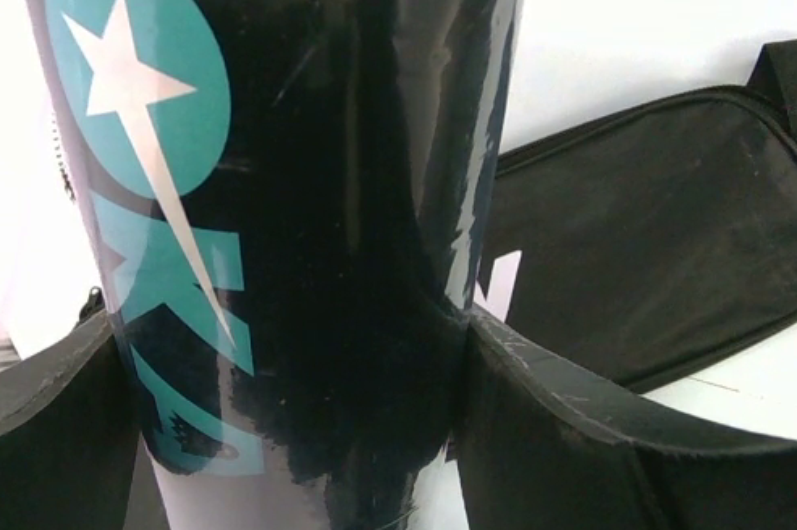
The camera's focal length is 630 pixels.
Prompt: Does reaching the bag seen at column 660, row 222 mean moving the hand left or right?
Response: right

